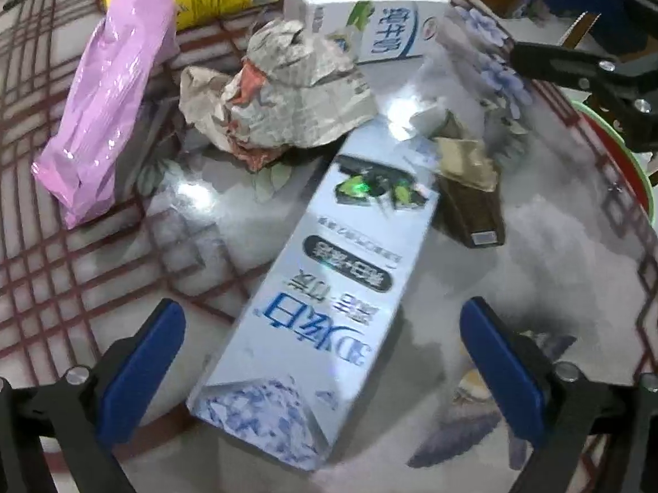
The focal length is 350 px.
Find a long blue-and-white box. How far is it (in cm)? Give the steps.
Position in the image: (326, 301)
Endpoints: (276, 260), (393, 325)
Apparent span = sqrt((393 - 276)**2 + (325 - 260)**2) = 134 px
Actual span ~ 4.8 cm
Distance from the camera = focal length * actual span / apparent span = 350 * 4.8 / 134 = 12.5 cm
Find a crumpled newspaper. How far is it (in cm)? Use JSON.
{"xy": [286, 93], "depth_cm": 13.9}
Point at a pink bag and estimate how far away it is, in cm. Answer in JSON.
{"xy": [112, 93], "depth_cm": 12.4}
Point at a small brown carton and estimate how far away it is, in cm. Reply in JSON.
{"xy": [471, 200], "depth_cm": 15.1}
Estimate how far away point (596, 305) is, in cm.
18.2
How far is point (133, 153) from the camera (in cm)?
16.7
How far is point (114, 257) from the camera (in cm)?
14.3
